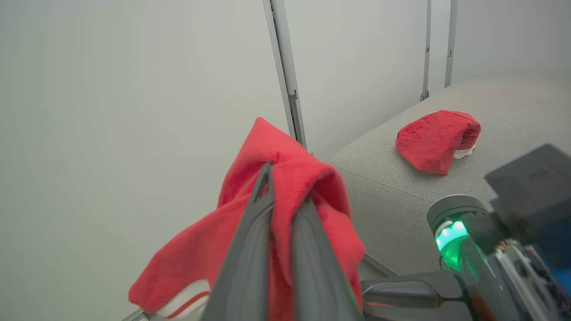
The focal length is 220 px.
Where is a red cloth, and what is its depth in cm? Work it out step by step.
Pixel: (443, 133)
Endpoints: (412, 164), (460, 111)
Span in the image = sqrt((460 - 412)^2 + (164 - 111)^2) = 72 px
Physical span ≈ 13.2 cm
Depth = focal length * physical span / span in the image = 220 * 13.2 / 72 = 40.3 cm
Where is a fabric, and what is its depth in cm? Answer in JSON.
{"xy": [520, 105], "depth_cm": 59.1}
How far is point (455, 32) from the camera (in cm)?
115.7
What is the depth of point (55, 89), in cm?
40.6
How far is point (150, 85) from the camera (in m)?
0.51
